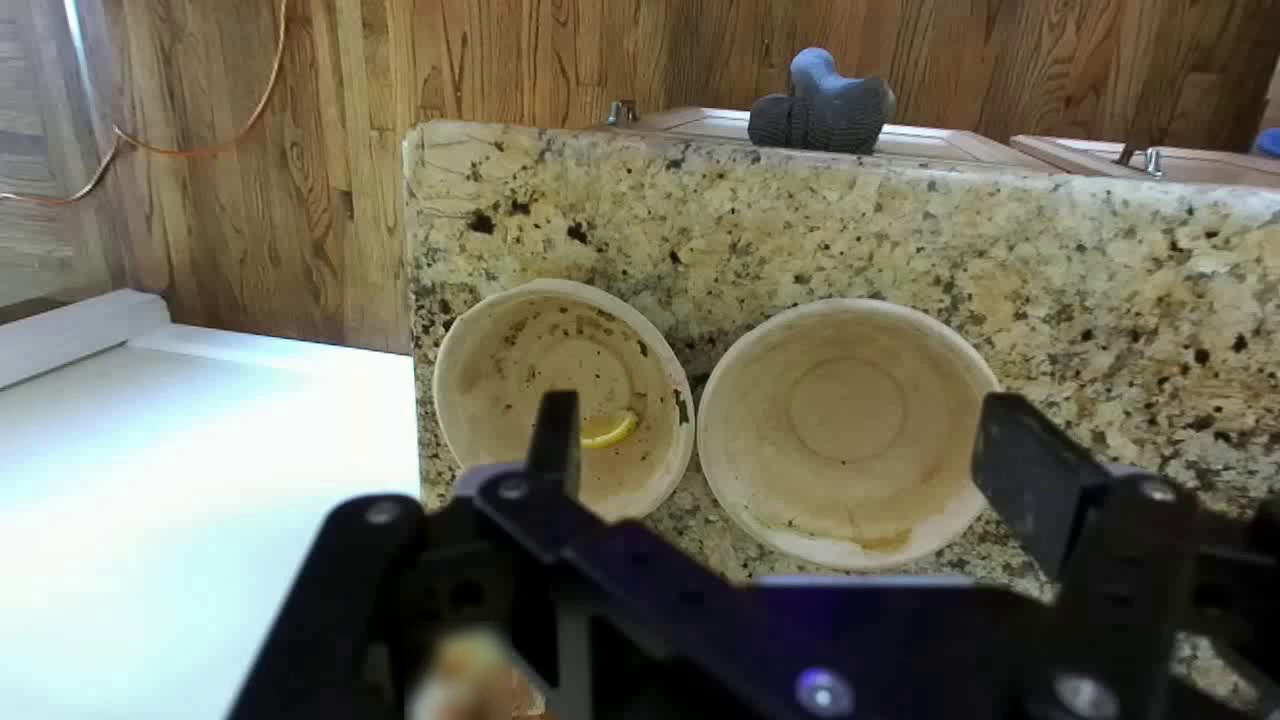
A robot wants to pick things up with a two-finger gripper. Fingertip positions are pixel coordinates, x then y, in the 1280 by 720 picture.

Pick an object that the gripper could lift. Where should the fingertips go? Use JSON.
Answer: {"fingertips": [[609, 404], [630, 443]]}

